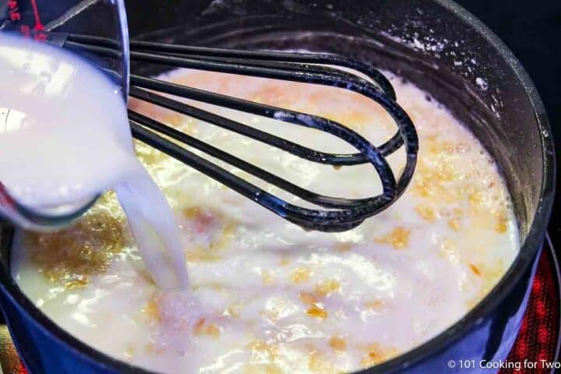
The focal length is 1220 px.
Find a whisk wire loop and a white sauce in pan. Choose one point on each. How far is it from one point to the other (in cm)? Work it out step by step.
Whisk wire loop: pixel (283, 72), depth: about 42.2 cm
White sauce in pan: pixel (284, 261), depth: about 45.7 cm
Difference in the image plane: about 6.8 cm
Depth difference = 45.7 - 42.2 = 3.5 cm
Distance = sqrt(difference in the image plane^2 + depth difference^2) = sqrt(6.8^2 + 3.5^2) = 7.6 cm
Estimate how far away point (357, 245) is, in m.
0.463
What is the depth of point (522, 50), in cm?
55.6
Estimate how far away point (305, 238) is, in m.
0.465
